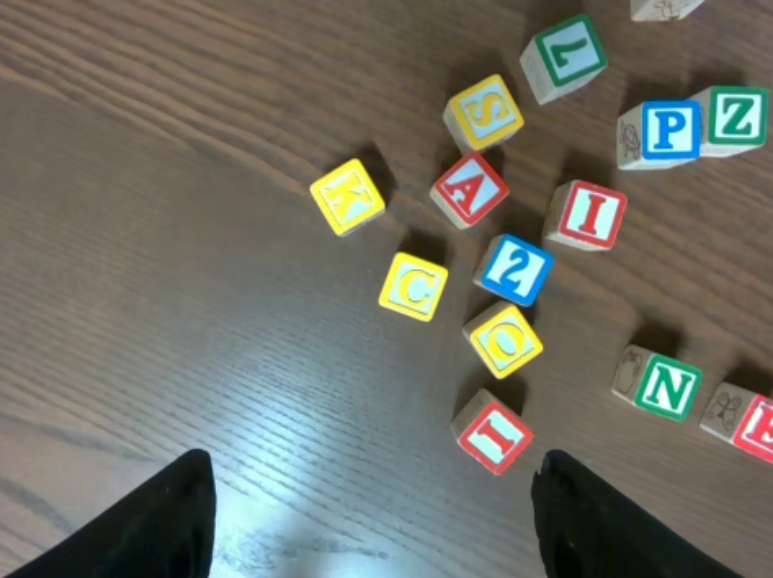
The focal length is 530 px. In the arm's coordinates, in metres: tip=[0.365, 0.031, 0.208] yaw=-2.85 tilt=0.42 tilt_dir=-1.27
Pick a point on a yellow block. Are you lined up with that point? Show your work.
Yellow block: pixel (345, 195)
Spot straight below the gripper: (369, 339)
Gap right in the image ≈ -0.012 m
Gap up in the image ≈ 0.079 m
Image right, in the arm's axes = (cos(yaw), sin(yaw)) = (cos(-2.85), sin(-2.85)) = (-0.958, -0.287)
Image up, in the arm's axes = (-sin(yaw), cos(yaw)) = (0.287, -0.958)
Move = gap right * image right + gap up * image up = -0.012 * (-0.958, -0.287) + 0.079 * (0.287, -0.958) = (0.034, -0.072) m
Target = tip + move = (0.365, 0.031) + (0.034, -0.072) = (0.399, -0.041) m
Length of the move = sqrt(0.034^2 + (-0.072)^2) = 0.080 m
Lined up (within 0.02 m)? 0.080 >= 0.02, so no
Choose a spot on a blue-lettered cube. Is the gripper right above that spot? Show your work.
Blue-lettered cube: pixel (517, 263)
Spot straight below the gripper: (369, 339)
Gap right in the image ≈ 0.077 m
Gap up in the image ≈ 0.044 m
Image right, in the arm's axes = (cos(yaw), sin(yaw)) = (cos(-2.85), sin(-2.85)) = (-0.958, -0.287)
Image up, in the arm's axes = (-sin(yaw), cos(yaw)) = (0.287, -0.958)
Move = gap right * image right + gap up * image up = 0.077 * (-0.958, -0.287) + 0.044 * (0.287, -0.958) = (-0.061, -0.064) m
Target = tip + move = (0.365, 0.031) + (-0.061, -0.064) = (0.304, -0.033) m
Length of the move = sqrt((-0.061)^2 + (-0.064)^2) = 0.088 m
Lined up (within 0.02 m)? 0.088 >= 0.02, so no
